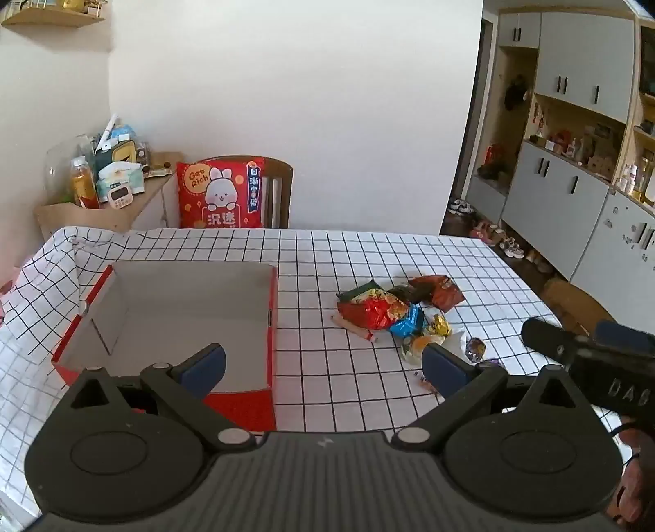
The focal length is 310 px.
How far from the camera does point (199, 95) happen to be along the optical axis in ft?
3.282

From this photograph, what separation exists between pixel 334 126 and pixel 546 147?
1911 mm

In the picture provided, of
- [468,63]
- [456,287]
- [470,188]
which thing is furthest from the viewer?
[470,188]

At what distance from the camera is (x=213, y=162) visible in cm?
108.9

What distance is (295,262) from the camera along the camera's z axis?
0.633 meters

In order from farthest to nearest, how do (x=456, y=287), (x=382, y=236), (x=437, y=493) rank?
(x=382, y=236) > (x=456, y=287) > (x=437, y=493)

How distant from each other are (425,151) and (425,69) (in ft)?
1.278

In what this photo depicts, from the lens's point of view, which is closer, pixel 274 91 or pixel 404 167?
pixel 274 91

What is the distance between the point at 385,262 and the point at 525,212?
223.7cm

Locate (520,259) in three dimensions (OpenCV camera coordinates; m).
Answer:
(1.711, -0.118, 2.281)

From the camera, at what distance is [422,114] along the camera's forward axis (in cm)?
117.5

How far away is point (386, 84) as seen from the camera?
1.080 metres

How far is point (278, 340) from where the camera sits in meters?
0.460

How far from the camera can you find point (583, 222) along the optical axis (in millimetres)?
1565

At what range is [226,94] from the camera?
3.358 feet

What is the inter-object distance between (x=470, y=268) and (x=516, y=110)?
2.777 metres

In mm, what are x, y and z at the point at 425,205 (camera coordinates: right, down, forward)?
(509, -338, 1454)

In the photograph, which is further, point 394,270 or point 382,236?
point 382,236

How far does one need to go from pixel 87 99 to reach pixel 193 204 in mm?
631

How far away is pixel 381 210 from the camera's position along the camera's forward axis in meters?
1.437

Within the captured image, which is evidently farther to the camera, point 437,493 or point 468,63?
point 468,63

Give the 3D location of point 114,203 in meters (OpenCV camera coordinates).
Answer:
(-0.588, -0.194, 0.697)

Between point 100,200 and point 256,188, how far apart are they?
0.619m
